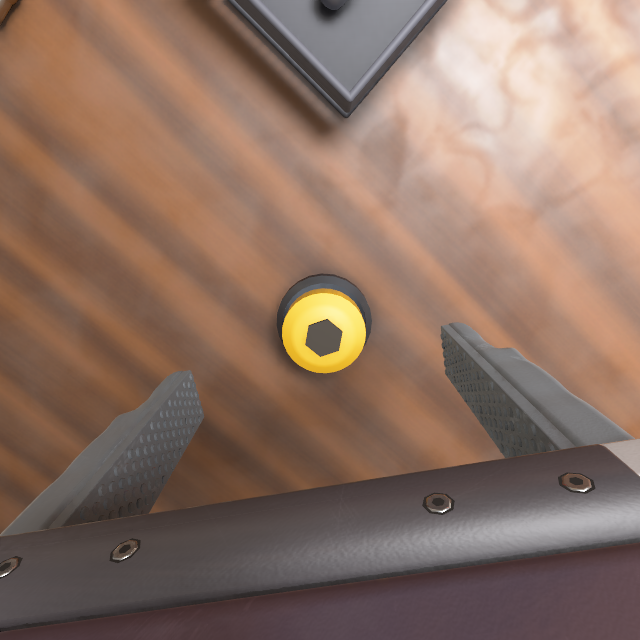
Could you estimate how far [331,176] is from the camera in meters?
0.244

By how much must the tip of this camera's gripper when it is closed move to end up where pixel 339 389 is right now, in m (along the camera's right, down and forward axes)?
(0.014, 0.024, 0.096)

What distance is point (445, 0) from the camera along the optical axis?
0.215 m

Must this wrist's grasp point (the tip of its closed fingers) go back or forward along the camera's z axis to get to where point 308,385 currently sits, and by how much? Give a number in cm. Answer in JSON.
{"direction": "forward", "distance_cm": 9.5}

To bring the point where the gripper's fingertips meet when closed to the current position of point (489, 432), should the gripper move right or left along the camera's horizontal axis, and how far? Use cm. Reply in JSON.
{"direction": "right", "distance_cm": 5.5}

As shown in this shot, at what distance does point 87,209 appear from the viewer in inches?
9.88

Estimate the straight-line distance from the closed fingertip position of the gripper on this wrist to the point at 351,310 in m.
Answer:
0.057

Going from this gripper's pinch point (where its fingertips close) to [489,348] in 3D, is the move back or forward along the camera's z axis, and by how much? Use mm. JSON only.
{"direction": "back", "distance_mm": 42}

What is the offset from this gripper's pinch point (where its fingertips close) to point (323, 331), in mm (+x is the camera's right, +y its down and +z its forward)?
(3, -17, 43)

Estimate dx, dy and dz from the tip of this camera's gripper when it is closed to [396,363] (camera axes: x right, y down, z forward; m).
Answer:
(0.052, 0.005, 0.090)

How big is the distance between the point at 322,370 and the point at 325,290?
1.83 inches

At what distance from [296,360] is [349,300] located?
0.046 m

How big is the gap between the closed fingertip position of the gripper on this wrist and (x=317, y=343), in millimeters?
46

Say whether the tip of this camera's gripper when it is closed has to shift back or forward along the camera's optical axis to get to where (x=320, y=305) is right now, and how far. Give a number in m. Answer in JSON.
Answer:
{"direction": "forward", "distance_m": 0.043}

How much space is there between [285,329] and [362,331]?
0.143 ft

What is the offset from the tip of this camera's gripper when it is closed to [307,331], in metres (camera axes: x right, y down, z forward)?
(-0.006, -0.017, 0.043)

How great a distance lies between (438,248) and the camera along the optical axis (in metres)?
0.254

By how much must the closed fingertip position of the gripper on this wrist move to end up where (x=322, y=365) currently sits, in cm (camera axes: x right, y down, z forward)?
(0.2, 0.3, 5.2)

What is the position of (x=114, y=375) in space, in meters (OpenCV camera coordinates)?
(-0.139, 0.038, 0.280)

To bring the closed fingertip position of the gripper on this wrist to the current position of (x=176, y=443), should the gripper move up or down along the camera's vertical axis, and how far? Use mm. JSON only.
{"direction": "down", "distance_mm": 23}
